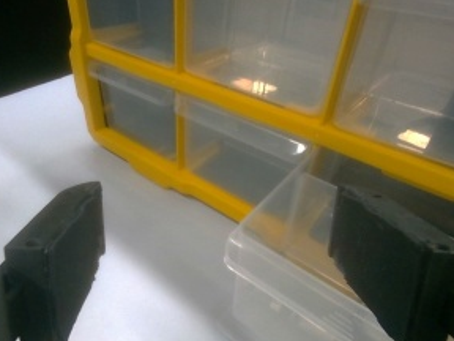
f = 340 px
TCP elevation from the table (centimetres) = 15.0
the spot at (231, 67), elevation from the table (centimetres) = 13.4
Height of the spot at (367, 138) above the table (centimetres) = 12.0
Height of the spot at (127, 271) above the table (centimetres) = 0.0
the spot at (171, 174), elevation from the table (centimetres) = 2.3
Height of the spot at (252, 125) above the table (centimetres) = 10.3
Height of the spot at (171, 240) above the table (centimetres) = 0.0
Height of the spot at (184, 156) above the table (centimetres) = 4.0
